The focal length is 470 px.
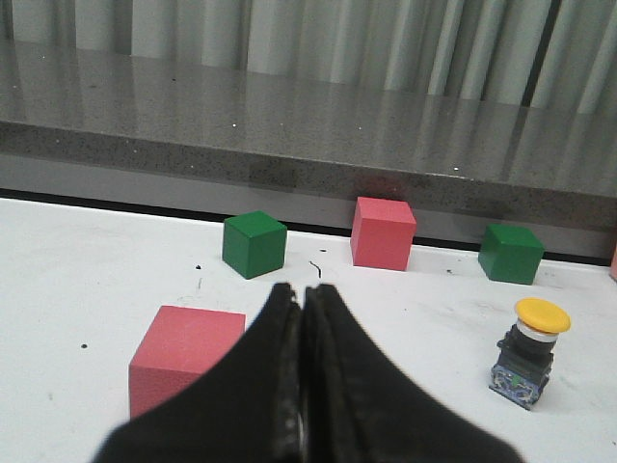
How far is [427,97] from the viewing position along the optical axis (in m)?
1.095

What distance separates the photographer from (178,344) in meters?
0.293

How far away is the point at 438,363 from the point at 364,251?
0.508 ft

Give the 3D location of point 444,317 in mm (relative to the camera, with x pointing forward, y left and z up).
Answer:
(457, -131, -104)

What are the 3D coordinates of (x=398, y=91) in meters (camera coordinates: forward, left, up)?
(1.137, -0.215, 0.285)

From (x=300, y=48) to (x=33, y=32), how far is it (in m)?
0.626

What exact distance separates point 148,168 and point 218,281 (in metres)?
0.185

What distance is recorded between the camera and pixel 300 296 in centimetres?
46.0

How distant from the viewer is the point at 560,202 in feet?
1.850

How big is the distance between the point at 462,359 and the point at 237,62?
94.5 cm

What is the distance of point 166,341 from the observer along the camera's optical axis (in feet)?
0.967

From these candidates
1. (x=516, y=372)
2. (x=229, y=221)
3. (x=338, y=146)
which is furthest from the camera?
(x=338, y=146)

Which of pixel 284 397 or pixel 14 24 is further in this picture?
pixel 14 24

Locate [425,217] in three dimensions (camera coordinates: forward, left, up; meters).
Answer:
(0.581, -0.143, -0.009)

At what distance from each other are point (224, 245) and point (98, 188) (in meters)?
0.200

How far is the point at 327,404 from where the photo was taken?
77 mm

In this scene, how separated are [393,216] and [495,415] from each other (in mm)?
223

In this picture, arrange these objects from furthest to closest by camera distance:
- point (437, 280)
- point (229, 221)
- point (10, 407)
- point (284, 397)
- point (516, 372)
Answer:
1. point (437, 280)
2. point (229, 221)
3. point (516, 372)
4. point (10, 407)
5. point (284, 397)

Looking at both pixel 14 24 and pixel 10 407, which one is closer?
pixel 10 407

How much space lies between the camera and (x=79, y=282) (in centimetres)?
44.1

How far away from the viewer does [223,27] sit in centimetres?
110.2

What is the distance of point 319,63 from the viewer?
114.9 centimetres

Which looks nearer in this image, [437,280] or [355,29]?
[437,280]
